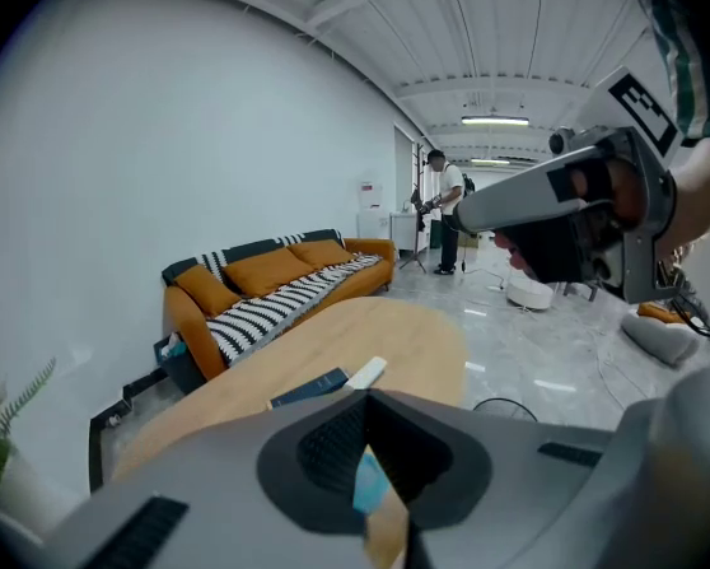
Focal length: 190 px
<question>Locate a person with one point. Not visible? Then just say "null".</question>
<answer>(447, 215)</answer>
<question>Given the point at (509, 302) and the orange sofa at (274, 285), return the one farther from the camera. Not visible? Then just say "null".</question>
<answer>the point at (509, 302)</answer>
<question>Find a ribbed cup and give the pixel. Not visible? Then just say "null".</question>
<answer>null</answer>
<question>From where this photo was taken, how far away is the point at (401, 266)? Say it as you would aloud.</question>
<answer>two hundred eighty-one centimetres</answer>
